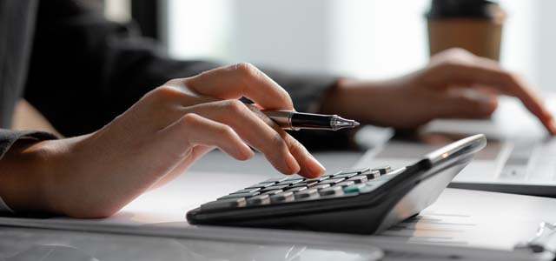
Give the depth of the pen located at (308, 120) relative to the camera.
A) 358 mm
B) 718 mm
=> B
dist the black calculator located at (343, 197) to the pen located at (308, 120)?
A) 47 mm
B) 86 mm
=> B
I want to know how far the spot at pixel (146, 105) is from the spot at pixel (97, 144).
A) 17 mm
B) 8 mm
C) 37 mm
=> C
